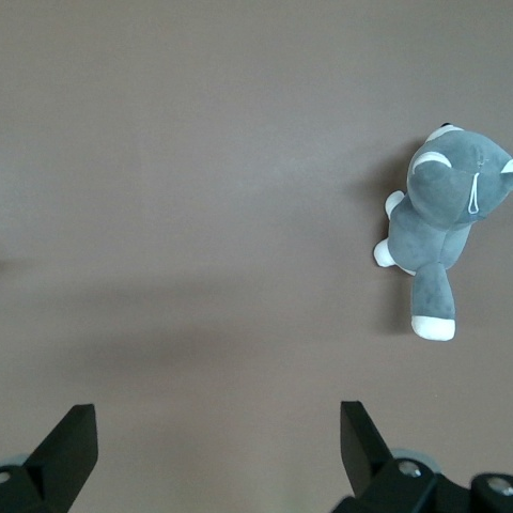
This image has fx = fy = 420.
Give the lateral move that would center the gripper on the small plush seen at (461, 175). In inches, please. 10.1 in to the right
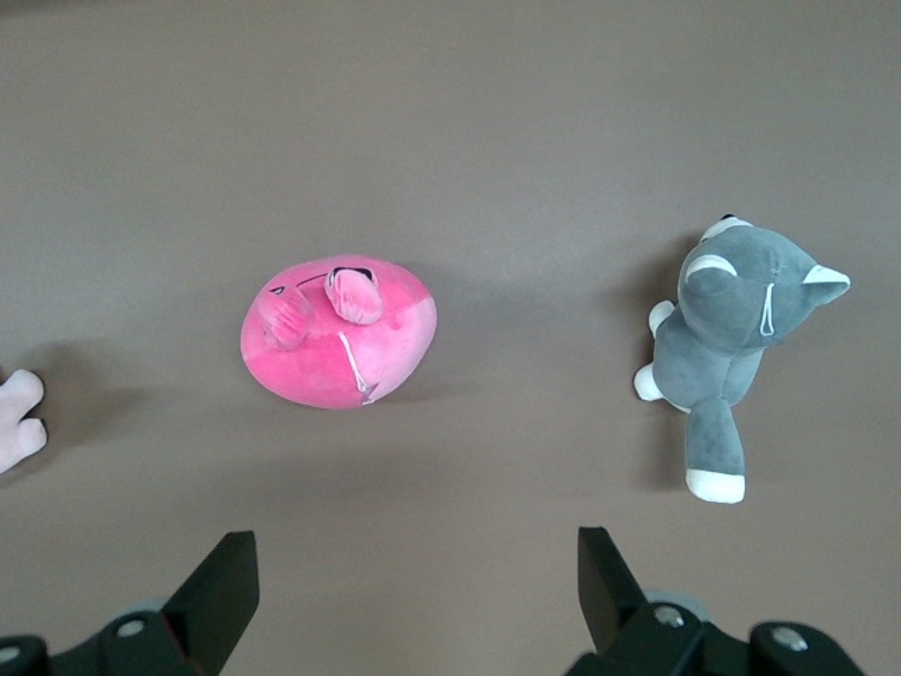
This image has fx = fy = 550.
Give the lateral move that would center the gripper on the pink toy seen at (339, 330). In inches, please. 3.2 in to the left
